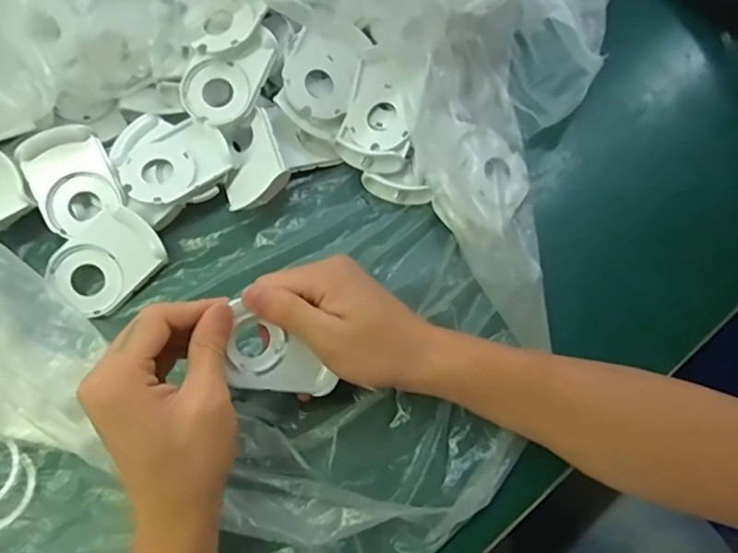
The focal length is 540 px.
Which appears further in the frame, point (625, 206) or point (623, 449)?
point (625, 206)

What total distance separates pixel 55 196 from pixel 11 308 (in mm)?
101

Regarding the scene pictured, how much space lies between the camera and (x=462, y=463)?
0.35m

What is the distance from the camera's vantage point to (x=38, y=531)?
0.33m

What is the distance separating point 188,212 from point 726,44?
47.8 centimetres

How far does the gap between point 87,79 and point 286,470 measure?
33.0 centimetres

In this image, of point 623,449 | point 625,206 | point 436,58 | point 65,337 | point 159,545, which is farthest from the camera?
point 625,206

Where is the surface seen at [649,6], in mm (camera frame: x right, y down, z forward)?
(260, -250, 505)

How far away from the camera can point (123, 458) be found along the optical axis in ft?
0.85

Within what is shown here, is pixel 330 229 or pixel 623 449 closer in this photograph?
pixel 623 449

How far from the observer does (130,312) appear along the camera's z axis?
39.8cm

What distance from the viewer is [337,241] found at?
1.367 ft

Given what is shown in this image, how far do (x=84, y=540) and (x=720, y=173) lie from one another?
0.54 m

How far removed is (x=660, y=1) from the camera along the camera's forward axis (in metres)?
0.51

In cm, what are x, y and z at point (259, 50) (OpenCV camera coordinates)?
(-8.3, -17.3, 41.6)

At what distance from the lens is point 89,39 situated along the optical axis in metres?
0.42

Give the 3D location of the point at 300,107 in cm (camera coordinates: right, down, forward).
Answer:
(-5.2, -12.9, 41.4)

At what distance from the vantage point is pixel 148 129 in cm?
42.7

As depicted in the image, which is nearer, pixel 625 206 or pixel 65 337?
pixel 65 337

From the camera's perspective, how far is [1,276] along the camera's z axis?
1.140 feet

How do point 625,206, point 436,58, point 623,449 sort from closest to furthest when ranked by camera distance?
point 623,449
point 436,58
point 625,206

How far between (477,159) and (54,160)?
0.32 m

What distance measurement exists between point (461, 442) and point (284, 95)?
28.1cm
